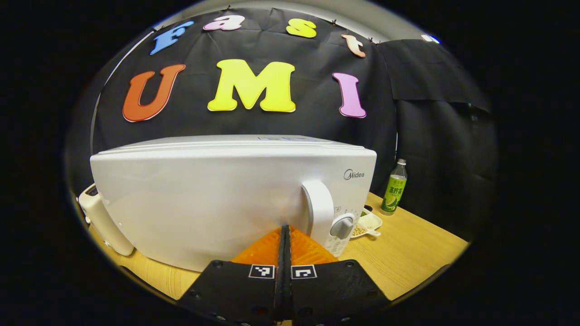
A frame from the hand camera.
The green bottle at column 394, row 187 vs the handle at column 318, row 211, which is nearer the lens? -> The handle, it seems.
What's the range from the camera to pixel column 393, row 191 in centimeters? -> 35.6 centimeters, roughly.
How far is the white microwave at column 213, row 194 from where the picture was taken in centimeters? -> Maybe 10.0 centimeters.
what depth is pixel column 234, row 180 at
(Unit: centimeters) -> Its depth is about 10.3 centimeters.
